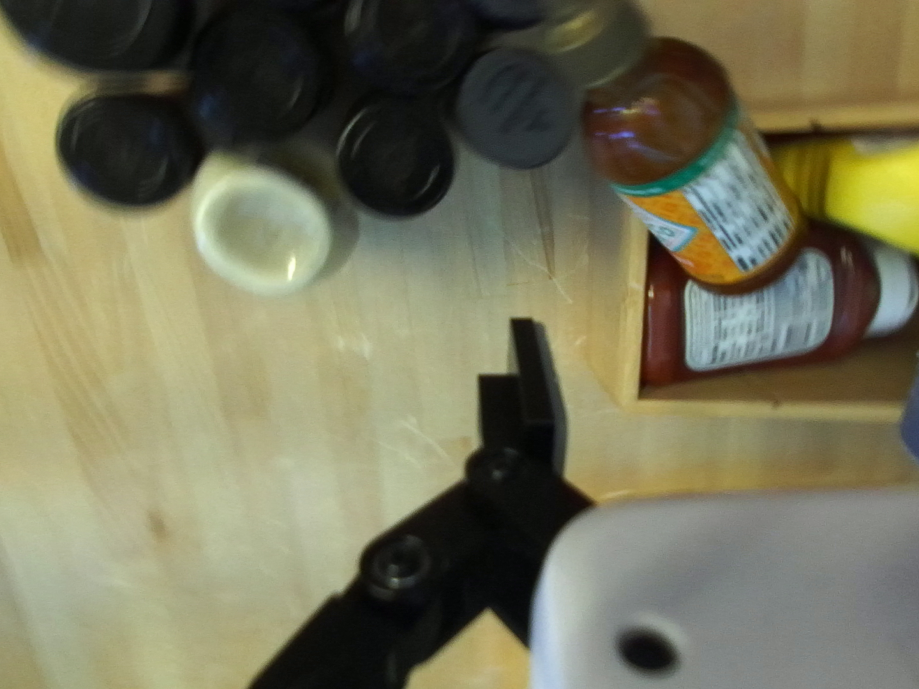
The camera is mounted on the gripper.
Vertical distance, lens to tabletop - 0.36 m
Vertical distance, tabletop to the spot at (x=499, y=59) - 0.11 m
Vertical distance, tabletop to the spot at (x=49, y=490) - 0.00 m
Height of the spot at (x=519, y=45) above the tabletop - 0.11 m
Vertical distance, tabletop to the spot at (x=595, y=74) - 0.13 m
